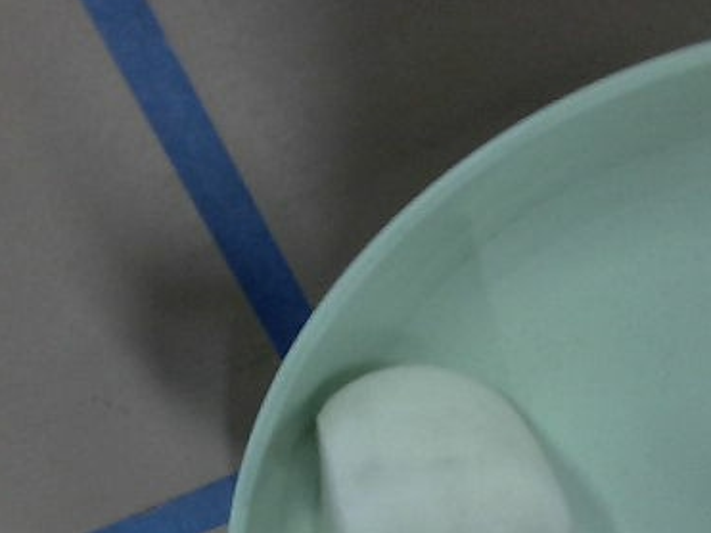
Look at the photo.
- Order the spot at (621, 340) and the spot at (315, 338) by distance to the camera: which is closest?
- the spot at (315, 338)
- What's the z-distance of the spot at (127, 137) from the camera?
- 6.2 inches
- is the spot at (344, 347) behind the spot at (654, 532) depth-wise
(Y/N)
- N
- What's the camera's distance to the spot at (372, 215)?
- 6.3 inches
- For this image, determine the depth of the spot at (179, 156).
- 6.3 inches
